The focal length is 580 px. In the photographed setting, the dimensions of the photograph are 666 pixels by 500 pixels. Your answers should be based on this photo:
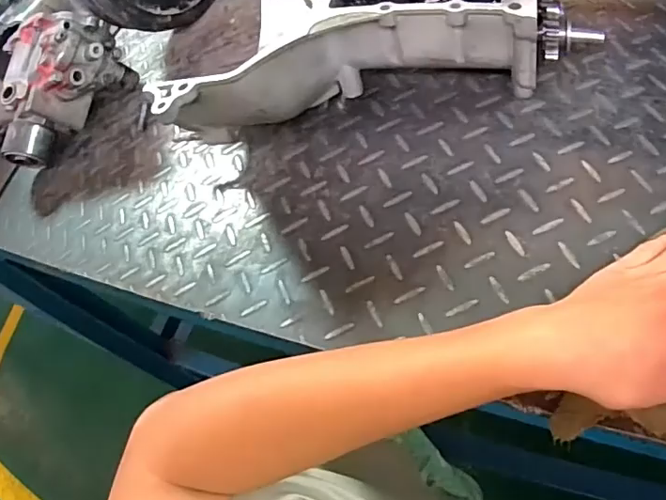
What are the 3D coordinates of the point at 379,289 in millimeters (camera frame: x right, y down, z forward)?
(33, 29, 417)

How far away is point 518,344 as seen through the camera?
28.3cm

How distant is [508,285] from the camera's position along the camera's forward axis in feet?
1.239

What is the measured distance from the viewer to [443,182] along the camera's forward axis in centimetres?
44.6

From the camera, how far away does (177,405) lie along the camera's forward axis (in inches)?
13.78

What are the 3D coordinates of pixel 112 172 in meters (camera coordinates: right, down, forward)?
(-0.259, -0.095, 0.641)

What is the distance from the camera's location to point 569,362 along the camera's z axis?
10.78 inches

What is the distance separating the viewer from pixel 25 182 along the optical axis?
72.7cm

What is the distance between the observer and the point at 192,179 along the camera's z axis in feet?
1.897

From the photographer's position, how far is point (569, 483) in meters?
0.681

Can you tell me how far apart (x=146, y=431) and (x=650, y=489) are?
637 millimetres

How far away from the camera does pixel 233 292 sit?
1.548 ft

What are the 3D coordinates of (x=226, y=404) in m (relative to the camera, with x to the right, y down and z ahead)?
(-0.063, 0.088, 0.324)
